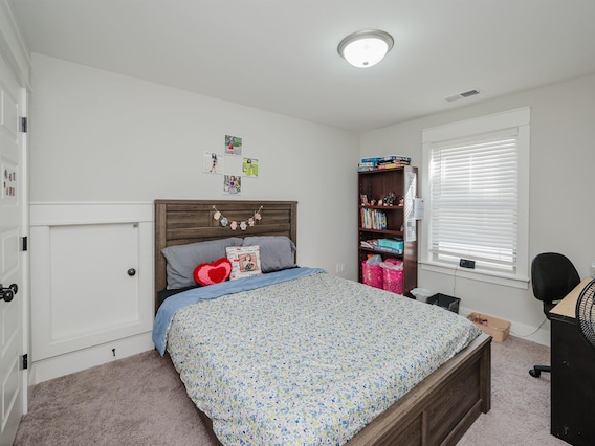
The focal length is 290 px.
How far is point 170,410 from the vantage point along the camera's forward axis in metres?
1.90

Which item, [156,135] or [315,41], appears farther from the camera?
[156,135]

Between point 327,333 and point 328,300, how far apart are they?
1.72ft

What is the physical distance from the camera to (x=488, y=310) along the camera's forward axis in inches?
121

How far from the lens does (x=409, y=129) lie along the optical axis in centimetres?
369

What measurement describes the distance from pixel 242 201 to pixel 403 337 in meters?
2.12

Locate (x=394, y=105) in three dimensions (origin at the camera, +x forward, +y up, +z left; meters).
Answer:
(3.14, 1.28, -1.05)

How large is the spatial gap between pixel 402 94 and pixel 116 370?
350 cm

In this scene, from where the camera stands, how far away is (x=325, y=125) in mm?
3911

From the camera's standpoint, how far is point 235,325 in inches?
70.8

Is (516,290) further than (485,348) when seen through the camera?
Yes

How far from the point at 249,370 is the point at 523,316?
2878 millimetres

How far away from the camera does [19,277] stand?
1836 mm

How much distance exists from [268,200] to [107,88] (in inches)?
69.6

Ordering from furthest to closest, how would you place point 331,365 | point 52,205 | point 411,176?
point 411,176, point 52,205, point 331,365

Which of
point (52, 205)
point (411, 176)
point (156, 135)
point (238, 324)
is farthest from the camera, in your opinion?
point (411, 176)

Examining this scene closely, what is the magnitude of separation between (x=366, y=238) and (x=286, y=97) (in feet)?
7.46

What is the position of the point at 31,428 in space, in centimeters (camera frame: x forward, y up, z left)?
(177, -120, 155)

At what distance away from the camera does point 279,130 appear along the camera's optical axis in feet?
11.5

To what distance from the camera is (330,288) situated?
249 cm

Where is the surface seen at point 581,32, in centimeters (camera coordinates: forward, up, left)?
(180, 121, -181)

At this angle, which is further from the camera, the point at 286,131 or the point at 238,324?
the point at 286,131

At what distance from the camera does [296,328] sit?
1.75 metres
